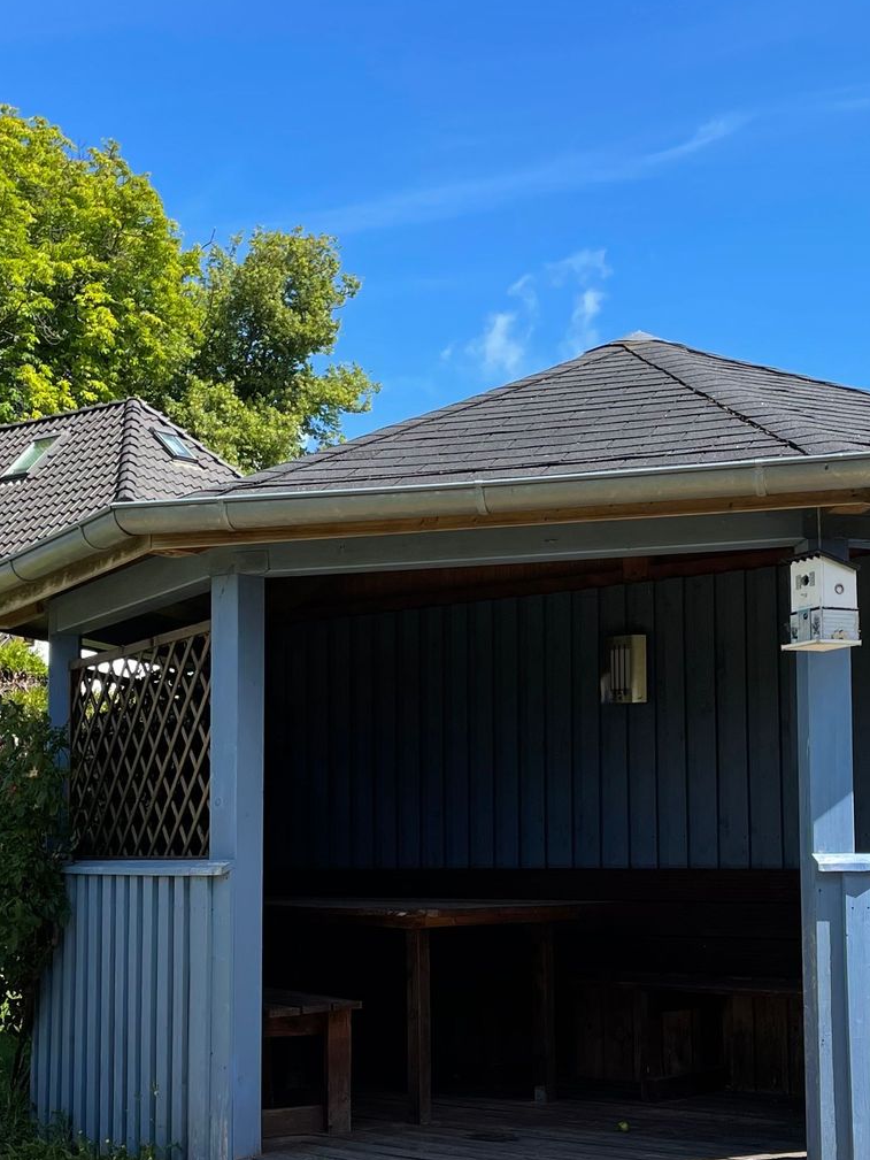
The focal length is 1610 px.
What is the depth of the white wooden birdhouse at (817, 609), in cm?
512.9
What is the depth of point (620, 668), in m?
7.83
